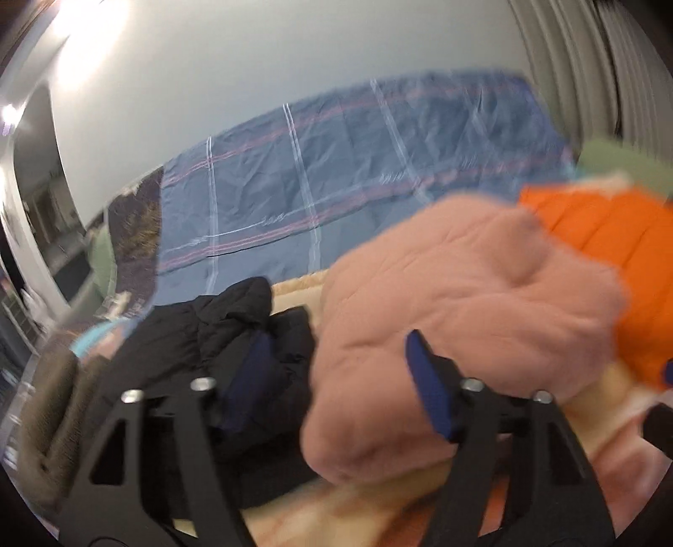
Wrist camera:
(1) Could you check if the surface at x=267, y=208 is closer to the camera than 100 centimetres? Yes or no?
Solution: Yes
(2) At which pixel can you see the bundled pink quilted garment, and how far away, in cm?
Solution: x=463, y=303, 13.3 centimetres
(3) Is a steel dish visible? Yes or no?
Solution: No
